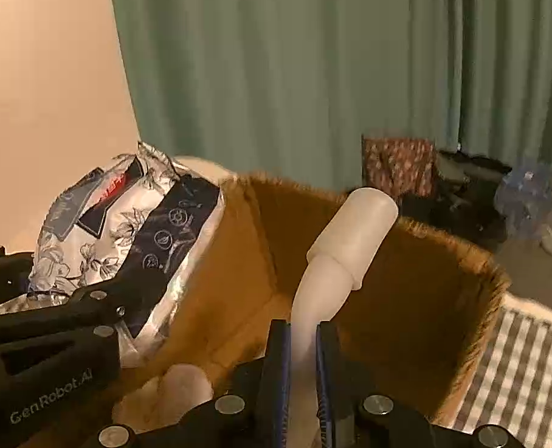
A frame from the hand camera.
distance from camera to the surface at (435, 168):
157.6 cm
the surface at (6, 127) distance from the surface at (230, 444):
64.7 cm
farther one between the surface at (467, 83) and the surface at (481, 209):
the surface at (467, 83)
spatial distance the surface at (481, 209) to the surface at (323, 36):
90.8 cm
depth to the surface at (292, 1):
89.6 cm
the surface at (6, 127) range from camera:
49.3 cm
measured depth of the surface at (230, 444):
7.1 cm
